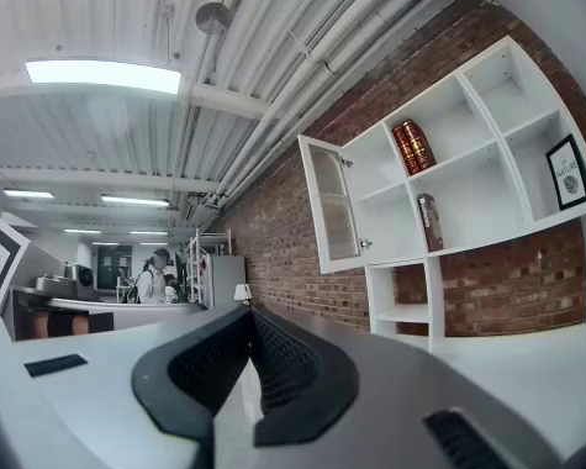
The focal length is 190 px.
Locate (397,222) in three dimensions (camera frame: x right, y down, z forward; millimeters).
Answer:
(573, -55, 985)

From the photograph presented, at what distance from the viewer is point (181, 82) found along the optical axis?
3.469 ft

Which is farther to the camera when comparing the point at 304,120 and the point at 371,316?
the point at 304,120

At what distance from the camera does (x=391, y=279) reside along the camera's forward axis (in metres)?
1.02

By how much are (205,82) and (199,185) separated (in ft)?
6.49

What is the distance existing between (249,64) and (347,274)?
6.141ft

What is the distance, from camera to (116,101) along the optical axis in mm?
1016

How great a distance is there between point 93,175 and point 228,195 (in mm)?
2332

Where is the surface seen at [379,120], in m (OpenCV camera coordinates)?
(0.594, -0.723, 1.074)

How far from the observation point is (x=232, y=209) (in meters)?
3.30

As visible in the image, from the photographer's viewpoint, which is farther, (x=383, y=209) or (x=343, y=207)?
(x=383, y=209)

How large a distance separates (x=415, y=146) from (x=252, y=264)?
235.2cm

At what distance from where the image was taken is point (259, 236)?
8.001ft

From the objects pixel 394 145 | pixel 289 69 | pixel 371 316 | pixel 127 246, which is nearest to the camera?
pixel 394 145

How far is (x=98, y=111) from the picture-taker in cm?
100.1

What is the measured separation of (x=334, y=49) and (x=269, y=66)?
60.9cm

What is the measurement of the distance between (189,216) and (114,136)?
2.64 meters

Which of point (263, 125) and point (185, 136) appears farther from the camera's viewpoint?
point (185, 136)

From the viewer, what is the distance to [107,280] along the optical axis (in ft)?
11.07

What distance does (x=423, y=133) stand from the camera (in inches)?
29.96

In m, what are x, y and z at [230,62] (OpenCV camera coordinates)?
(-0.456, -1.410, 1.099)

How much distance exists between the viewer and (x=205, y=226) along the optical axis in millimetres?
4496

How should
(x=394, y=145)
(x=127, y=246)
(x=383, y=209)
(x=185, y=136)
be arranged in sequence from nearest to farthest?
1. (x=394, y=145)
2. (x=383, y=209)
3. (x=185, y=136)
4. (x=127, y=246)
